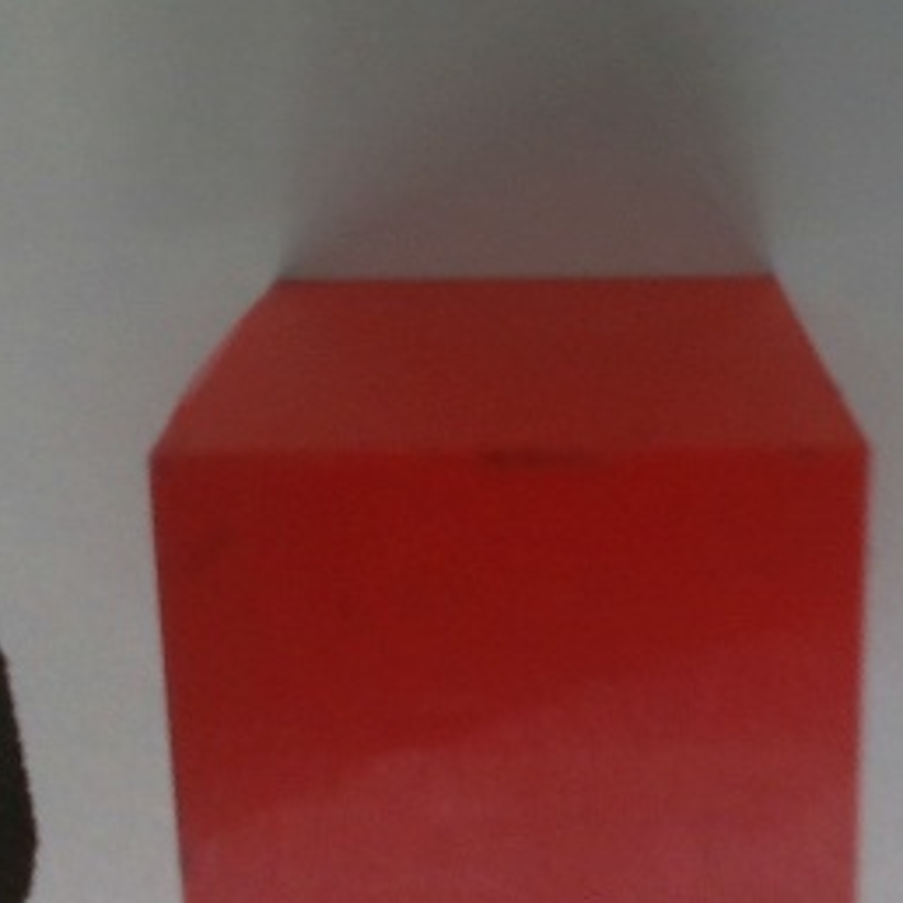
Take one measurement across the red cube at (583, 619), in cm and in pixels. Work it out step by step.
True span ≈ 5.1 cm
Edges: (162, 619), (859, 619)
Apparent span = 859 − 162 = 697 px
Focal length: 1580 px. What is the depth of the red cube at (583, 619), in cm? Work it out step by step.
Depth = focal length × true span / apparent span = 1580 × 5.1 / 697 = 11.6 cm
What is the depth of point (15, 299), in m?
0.158
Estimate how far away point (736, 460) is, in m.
0.114
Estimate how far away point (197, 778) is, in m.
0.119
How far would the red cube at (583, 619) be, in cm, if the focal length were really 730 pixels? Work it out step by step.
Depth = focal length × true span / apparent span = 730 × 5.1 / 697 = 5.3 cm
